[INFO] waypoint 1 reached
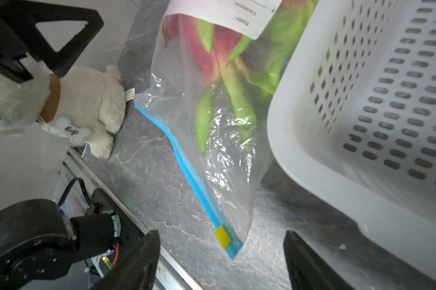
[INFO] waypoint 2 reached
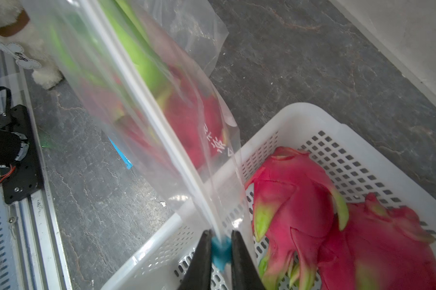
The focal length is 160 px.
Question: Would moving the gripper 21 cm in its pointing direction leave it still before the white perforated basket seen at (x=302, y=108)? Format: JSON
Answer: {"result": false}

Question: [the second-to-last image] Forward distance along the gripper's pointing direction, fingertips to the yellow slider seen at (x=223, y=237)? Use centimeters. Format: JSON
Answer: {"result_cm": 2.2}

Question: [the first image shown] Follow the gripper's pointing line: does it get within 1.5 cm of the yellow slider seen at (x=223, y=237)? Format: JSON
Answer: {"result": false}

